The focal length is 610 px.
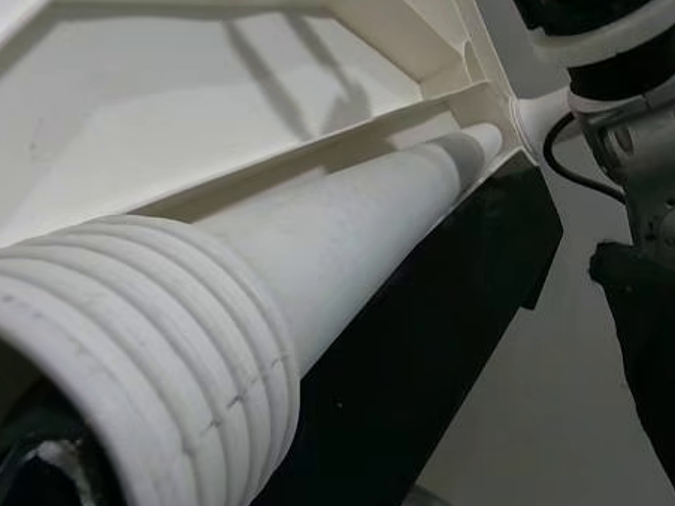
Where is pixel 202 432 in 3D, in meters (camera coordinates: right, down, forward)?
(-0.015, 0.020, 0.071)

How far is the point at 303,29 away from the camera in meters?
0.246

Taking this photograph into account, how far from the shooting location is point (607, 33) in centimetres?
21.1

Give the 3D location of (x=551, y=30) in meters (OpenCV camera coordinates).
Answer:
(0.081, -0.084, 0.220)

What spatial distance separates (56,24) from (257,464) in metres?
0.124

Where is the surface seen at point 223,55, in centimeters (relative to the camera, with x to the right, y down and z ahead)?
(-3.8, -6.6, 20.0)

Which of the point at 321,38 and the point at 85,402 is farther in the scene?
the point at 321,38

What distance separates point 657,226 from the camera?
0.273m

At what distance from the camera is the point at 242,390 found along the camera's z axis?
0.078 m

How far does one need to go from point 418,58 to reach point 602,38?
0.127 meters

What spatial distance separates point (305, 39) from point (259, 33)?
0.030 meters

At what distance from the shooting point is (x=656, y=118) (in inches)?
9.66

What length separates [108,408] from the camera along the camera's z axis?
63 millimetres

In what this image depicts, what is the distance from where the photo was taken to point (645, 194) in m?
0.268

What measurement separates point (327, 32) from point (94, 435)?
23.2 centimetres

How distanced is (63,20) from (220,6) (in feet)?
0.218

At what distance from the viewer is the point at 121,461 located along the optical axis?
64 mm

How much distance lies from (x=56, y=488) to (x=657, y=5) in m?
0.227

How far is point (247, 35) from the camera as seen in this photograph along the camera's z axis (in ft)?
0.701
